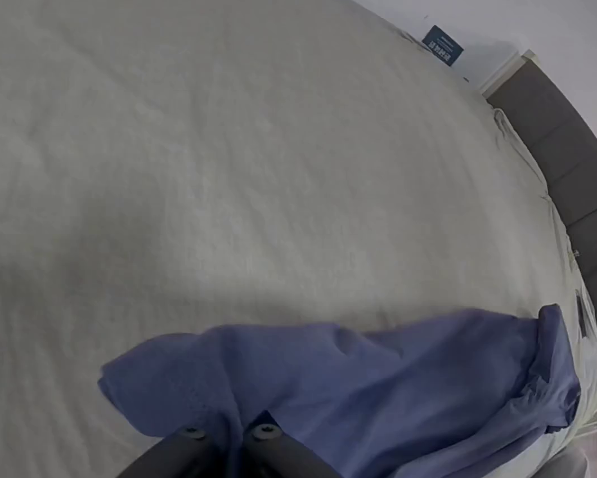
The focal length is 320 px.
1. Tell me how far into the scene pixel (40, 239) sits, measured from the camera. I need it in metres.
0.128 m
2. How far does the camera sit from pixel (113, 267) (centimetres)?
14.4 cm
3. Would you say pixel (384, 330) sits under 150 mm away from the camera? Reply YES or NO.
NO
